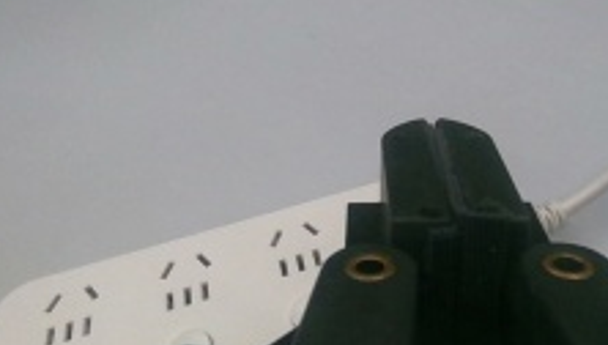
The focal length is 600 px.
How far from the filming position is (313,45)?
385mm

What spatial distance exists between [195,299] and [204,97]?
16.6 cm

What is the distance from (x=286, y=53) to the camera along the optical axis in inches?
15.09

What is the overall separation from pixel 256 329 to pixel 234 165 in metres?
0.12

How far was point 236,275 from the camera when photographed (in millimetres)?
232

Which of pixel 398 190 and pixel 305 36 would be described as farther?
pixel 305 36

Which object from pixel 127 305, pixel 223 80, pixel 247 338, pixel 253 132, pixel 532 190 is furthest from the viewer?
pixel 223 80

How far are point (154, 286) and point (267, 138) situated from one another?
0.383 feet

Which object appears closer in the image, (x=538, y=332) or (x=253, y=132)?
(x=538, y=332)

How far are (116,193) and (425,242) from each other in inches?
10.49

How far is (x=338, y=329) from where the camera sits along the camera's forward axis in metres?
0.06

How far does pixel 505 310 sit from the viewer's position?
0.08 m

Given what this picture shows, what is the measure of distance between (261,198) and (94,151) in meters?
0.11

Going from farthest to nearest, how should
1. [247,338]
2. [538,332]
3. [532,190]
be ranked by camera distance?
1. [532,190]
2. [247,338]
3. [538,332]

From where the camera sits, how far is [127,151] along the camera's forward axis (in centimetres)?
33.9

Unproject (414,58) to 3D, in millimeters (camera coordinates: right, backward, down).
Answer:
(68, -357, -70)

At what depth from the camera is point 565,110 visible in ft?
1.00

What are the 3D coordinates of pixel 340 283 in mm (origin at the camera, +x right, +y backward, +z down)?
(4, -69, 13)

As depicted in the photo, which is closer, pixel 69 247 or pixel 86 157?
pixel 69 247

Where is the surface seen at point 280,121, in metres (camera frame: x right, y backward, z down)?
(-0.012, -0.337, -0.029)

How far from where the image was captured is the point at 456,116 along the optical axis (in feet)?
1.03

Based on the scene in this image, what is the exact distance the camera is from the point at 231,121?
0.34 metres

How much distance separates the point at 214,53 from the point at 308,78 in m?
0.07
